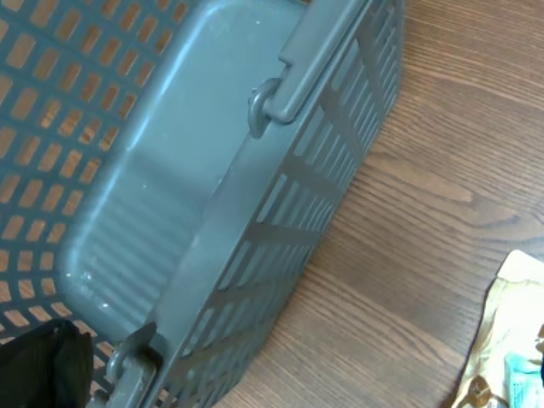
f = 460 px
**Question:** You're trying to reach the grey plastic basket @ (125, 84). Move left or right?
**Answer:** Left

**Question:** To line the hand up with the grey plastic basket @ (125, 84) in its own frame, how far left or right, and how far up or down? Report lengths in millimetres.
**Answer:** Left: 171 millimetres, then down: 34 millimetres

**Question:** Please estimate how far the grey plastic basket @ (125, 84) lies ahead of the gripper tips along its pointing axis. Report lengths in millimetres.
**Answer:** 364 millimetres

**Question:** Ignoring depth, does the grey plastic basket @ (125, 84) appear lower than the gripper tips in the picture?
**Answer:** No

